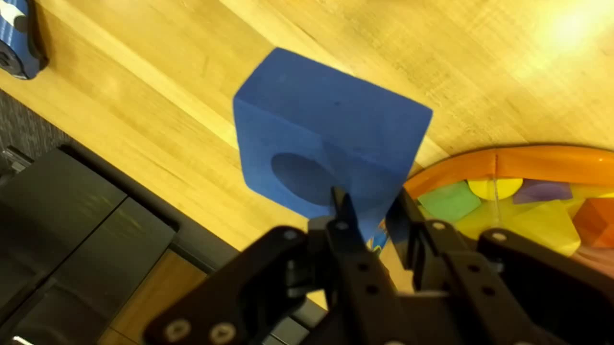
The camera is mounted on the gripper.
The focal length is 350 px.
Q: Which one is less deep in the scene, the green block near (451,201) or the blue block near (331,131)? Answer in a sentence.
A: Of the green block near (451,201) and the blue block near (331,131), the shallower in depth is the blue block.
